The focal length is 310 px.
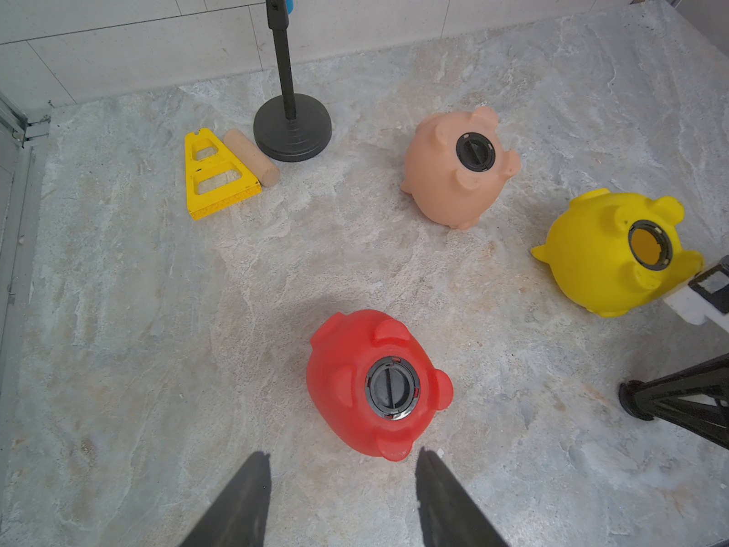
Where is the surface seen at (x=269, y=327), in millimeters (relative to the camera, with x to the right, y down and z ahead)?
(-107, 57, 330)

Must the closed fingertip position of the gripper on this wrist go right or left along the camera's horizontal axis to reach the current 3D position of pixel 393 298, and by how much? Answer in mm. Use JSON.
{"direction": "right", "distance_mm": 38}

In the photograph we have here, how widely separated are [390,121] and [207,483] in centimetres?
47.8

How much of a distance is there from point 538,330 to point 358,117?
363 mm

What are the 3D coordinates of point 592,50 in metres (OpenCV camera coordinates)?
(0.383, -0.352, 0.563)

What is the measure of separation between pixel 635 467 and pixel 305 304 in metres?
0.361

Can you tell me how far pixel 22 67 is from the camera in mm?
410

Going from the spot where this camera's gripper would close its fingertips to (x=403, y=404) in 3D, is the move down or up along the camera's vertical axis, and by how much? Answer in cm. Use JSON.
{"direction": "down", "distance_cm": 3.8}

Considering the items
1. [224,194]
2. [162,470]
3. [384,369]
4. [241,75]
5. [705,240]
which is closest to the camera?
[384,369]

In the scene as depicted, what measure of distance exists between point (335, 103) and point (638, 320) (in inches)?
18.67

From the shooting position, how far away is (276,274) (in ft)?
1.167

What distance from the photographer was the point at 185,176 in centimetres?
38.9

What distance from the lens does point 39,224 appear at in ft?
1.180

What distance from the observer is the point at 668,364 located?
13.75 inches

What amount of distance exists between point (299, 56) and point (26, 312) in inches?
19.82

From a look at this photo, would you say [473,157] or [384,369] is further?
[473,157]

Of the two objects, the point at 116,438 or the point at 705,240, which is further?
the point at 705,240

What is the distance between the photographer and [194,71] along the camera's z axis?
0.481 meters

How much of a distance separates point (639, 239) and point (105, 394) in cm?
55.1

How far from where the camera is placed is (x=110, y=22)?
406mm

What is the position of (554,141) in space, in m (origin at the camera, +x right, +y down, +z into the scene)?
(0.273, -0.176, 0.470)

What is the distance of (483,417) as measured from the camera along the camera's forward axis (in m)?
0.312

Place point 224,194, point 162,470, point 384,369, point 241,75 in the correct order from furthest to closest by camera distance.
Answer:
point 241,75 → point 224,194 → point 162,470 → point 384,369

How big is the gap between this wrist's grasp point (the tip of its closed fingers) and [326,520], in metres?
0.234

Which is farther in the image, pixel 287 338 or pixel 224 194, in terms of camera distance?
pixel 224 194

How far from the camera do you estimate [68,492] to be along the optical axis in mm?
255

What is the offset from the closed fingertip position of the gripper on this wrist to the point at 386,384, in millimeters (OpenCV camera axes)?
(22, 26, 140)
